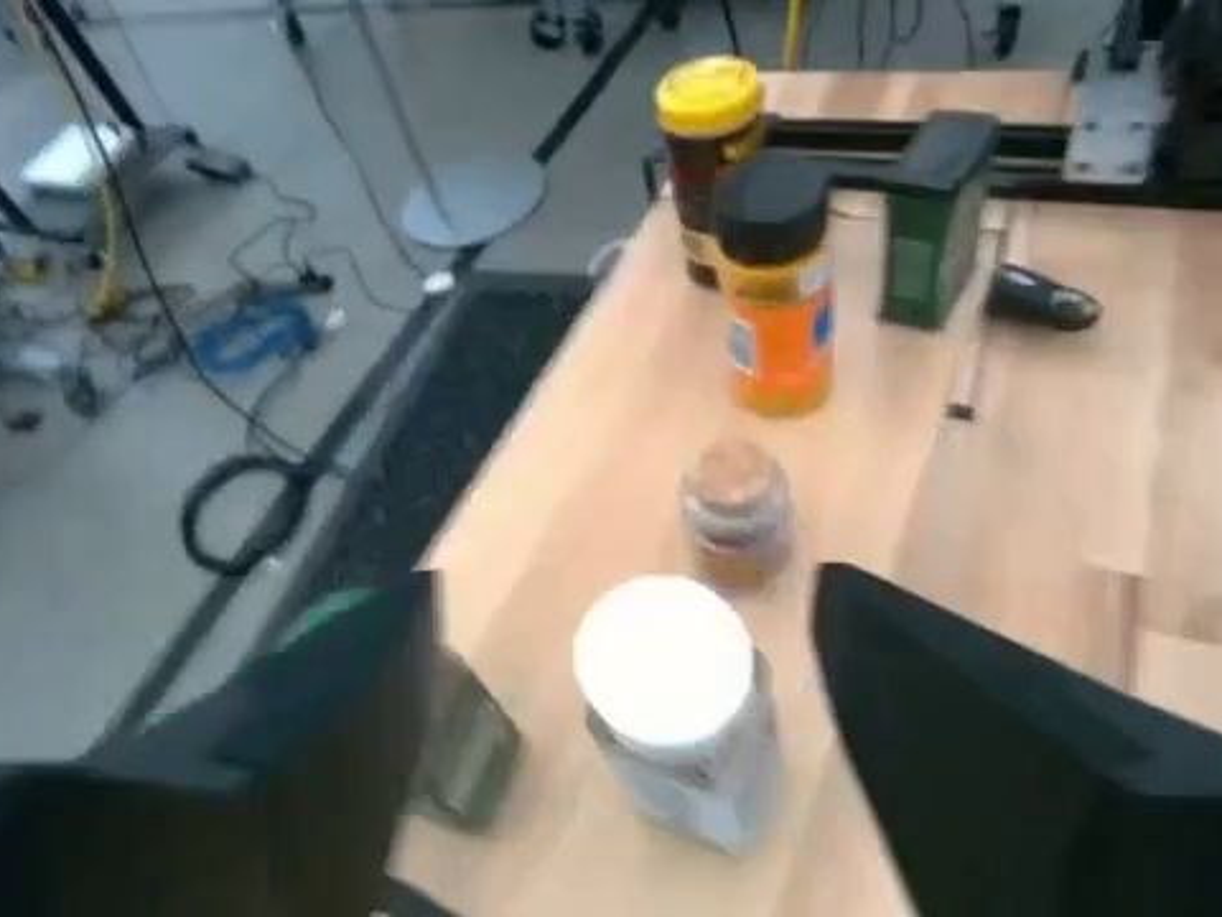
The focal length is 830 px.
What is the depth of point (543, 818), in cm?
30.5
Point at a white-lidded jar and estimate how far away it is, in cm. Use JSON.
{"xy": [668, 658], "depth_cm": 21.7}
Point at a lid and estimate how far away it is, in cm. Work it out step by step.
Location: (709, 92)
Edge pixels: (655, 96), (762, 96)
Size in pixels = 762 - 655 = 107 px
Real size: about 5.0 cm
Distance = focal length * real size / size in pixels = 830 * 5.0 / 107 = 38.8 cm
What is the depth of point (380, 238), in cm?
220.7
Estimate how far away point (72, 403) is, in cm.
207.6
